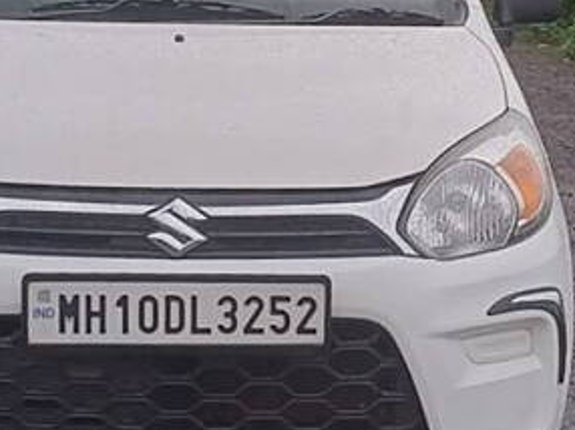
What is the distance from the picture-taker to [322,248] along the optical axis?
3.08 m

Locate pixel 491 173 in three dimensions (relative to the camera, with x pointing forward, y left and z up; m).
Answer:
(3.27, -0.41, 0.08)

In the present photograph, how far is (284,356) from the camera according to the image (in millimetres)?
3063

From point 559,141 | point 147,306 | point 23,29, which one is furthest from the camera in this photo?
point 559,141

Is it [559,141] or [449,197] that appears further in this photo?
[559,141]

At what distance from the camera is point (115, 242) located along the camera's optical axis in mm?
3025

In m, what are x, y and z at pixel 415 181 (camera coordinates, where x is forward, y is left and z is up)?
(3.18, -0.25, 0.07)

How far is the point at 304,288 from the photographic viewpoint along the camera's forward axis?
303cm

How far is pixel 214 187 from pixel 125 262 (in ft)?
0.76

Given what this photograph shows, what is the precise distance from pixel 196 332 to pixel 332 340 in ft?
0.86

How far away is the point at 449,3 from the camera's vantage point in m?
4.11

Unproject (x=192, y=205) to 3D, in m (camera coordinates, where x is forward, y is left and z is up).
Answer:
(3.06, 0.18, 0.02)

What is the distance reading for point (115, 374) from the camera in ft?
10.0

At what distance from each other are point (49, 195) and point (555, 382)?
1091mm

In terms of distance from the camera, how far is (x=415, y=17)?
157 inches

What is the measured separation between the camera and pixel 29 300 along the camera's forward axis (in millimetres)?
2973

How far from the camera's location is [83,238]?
302 centimetres

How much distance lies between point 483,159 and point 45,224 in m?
0.90

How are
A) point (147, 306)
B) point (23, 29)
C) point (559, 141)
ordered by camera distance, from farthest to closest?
point (559, 141) > point (23, 29) > point (147, 306)

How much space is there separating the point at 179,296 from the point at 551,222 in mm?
845

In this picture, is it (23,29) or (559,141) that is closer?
(23,29)

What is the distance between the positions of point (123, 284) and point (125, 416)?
0.27 m
